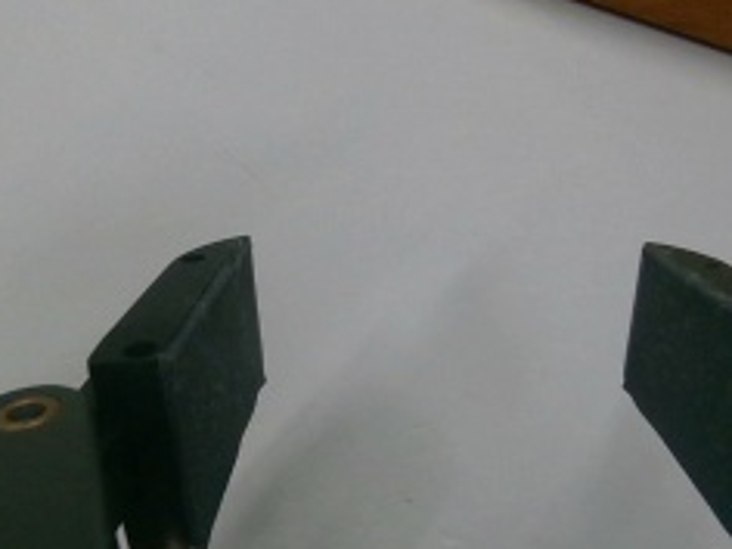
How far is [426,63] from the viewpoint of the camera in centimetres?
19.1

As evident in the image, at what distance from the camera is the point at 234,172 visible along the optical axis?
6.55 inches

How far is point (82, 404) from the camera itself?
2.89 inches

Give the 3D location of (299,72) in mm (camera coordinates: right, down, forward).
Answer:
(-18, -54, 186)

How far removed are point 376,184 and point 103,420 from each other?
0.104 m

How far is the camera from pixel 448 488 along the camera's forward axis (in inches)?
4.97

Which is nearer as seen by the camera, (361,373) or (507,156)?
(361,373)

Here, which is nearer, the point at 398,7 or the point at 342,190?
the point at 342,190

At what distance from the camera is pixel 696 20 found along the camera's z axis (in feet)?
0.637

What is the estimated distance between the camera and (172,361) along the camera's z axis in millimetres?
74

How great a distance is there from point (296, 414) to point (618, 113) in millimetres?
121

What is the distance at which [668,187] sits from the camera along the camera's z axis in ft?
0.559

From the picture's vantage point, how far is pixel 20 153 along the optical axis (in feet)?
0.546

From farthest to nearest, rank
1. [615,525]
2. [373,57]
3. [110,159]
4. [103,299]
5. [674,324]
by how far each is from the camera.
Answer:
[373,57] → [110,159] → [103,299] → [615,525] → [674,324]

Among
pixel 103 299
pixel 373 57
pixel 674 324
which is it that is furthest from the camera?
pixel 373 57

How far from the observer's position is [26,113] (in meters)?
0.174

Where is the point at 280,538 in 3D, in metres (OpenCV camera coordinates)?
(-0.015, 0.048, 0.120)

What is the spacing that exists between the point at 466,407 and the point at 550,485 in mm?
22

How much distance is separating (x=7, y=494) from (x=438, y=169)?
12.8 centimetres

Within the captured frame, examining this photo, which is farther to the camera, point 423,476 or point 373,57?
point 373,57

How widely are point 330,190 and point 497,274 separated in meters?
0.045

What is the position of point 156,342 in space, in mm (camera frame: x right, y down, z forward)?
(-23, 8, 77)
